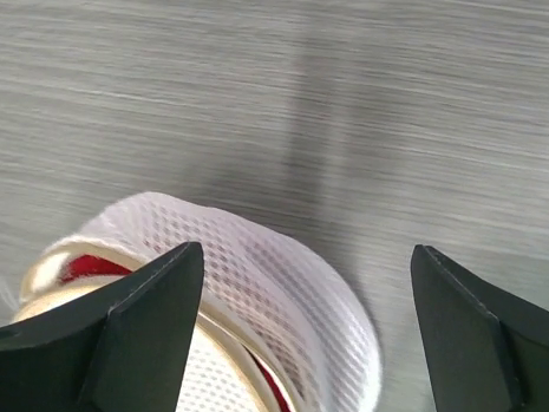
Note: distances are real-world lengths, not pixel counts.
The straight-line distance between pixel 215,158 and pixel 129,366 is 18 cm.
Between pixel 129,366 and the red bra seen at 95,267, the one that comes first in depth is pixel 129,366.
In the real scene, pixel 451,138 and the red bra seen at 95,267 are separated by 18 cm, point to point.
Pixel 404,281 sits 25 cm from the camera.
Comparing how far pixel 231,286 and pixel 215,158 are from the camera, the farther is pixel 215,158.
